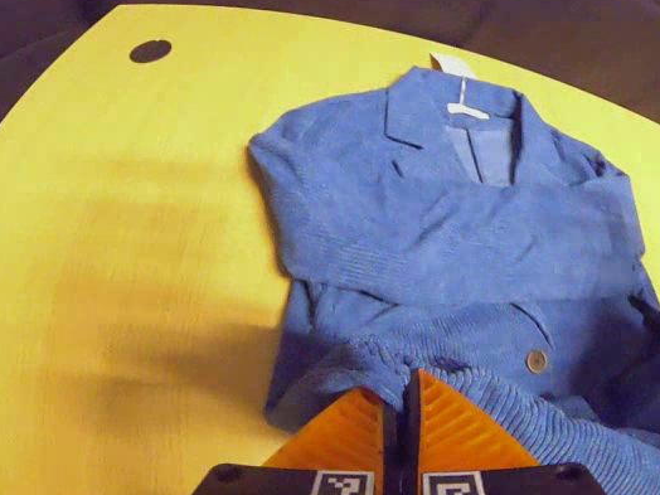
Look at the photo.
> Which is closer: the point at (465, 423), the point at (523, 62)?
point at (465, 423)
> Find the depth of the collar. [inches] No need to be exact. Number only.
18
> How far is it from the point at (593, 54) over to the point at (310, 197) in inches? No need to be exact. Number only.
21
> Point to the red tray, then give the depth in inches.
red tray not visible
